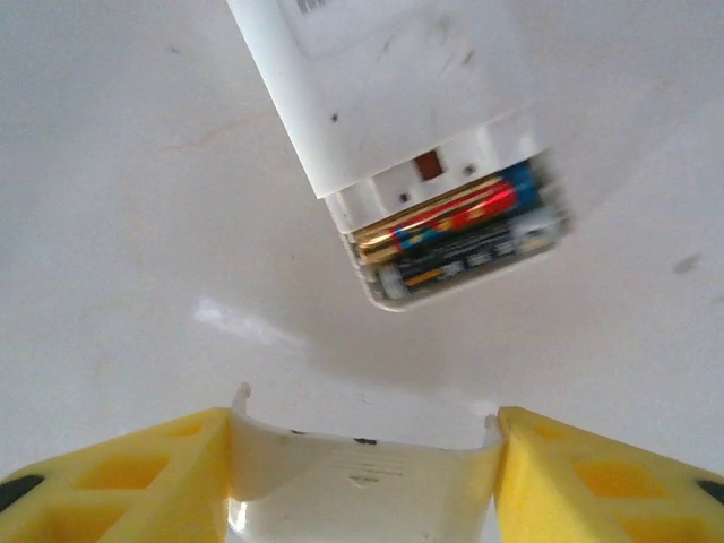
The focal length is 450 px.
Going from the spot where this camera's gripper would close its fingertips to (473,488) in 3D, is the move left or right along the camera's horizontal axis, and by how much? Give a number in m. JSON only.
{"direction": "right", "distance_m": 0.021}

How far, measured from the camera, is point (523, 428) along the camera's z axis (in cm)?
8.0

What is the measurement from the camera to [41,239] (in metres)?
0.129

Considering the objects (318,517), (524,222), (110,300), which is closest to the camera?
(318,517)

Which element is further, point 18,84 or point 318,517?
point 18,84

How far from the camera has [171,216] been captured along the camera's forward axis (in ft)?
0.403

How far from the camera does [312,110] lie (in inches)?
3.84

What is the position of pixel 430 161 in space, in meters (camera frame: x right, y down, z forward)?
(0.016, -0.025, 0.099)

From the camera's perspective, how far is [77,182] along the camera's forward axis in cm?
12.3

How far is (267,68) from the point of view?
0.314ft

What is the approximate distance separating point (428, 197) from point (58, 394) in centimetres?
13.4

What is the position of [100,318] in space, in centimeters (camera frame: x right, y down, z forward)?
(-7.9, 1.4, 13.4)

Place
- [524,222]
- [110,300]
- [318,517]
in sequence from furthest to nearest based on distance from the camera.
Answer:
[110,300], [524,222], [318,517]

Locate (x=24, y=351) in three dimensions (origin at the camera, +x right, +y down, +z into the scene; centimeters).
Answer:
(-10.7, 2.5, 14.0)

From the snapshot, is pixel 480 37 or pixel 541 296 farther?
pixel 541 296

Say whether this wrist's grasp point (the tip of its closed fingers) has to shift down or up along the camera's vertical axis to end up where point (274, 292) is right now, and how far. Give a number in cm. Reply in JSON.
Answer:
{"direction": "up", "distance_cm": 2.8}

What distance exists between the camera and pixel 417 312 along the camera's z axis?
0.123m

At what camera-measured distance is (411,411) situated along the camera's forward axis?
132mm

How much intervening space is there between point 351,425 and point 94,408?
8.4 centimetres

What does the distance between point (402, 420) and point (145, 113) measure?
0.366 feet

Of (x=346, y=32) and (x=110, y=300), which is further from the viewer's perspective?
(x=110, y=300)

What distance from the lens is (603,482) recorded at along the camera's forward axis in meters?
0.071

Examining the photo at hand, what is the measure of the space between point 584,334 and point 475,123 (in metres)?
0.066

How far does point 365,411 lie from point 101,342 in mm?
84

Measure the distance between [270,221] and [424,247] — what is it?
1.68 inches

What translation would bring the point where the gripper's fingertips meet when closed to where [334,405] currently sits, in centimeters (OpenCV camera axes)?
(-0.9, 0.7, 4.0)

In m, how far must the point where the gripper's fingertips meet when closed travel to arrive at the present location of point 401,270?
0.038
